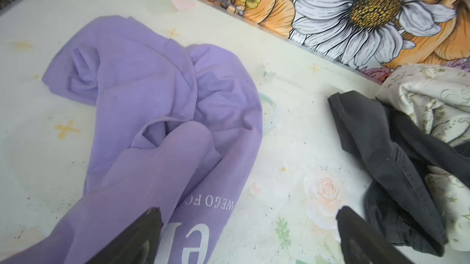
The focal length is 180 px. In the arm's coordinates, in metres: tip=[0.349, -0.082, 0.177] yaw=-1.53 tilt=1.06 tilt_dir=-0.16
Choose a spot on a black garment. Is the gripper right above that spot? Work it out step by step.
Black garment: at (390, 155)
Going straight down, the gripper lands at: (214, 228)
Gap right in the image: about 0.274 m
Gap up in the image: about 0.095 m
Image right, in the arm's axes = (cos(yaw), sin(yaw)) = (cos(-1.53), sin(-1.53)) = (0.041, -0.999)
Image up, in the arm's axes = (-sin(yaw), cos(yaw)) = (0.999, 0.041)
Move = gap right * image right + gap up * image up = 0.274 * (0.041, -0.999) + 0.095 * (0.999, 0.041) = (0.106, -0.270) m
Target = tip + move = (0.349, -0.082) + (0.106, -0.270) = (0.455, -0.352) m
Distance to move = sqrt(0.106^2 + (-0.270)^2) = 0.290 m
Lined up (within 0.02 m)? 0.290 >= 0.02, so no
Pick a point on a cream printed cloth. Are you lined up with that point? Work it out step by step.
Cream printed cloth: at (445, 105)
Going straight down, the gripper lands at: (214, 228)
Gap right in the image: about 0.400 m
Gap up in the image: about 0.182 m
Image right, in the arm's axes = (cos(yaw), sin(yaw)) = (cos(-1.53), sin(-1.53)) = (0.041, -0.999)
Image up, in the arm's axes = (-sin(yaw), cos(yaw)) = (0.999, 0.041)
Move = gap right * image right + gap up * image up = 0.400 * (0.041, -0.999) + 0.182 * (0.999, 0.041) = (0.198, -0.392) m
Target = tip + move = (0.349, -0.082) + (0.198, -0.392) = (0.547, -0.474) m
Distance to move = sqrt(0.198^2 + (-0.392)^2) = 0.439 m
Lined up (within 0.02 m)? 0.439 >= 0.02, so no
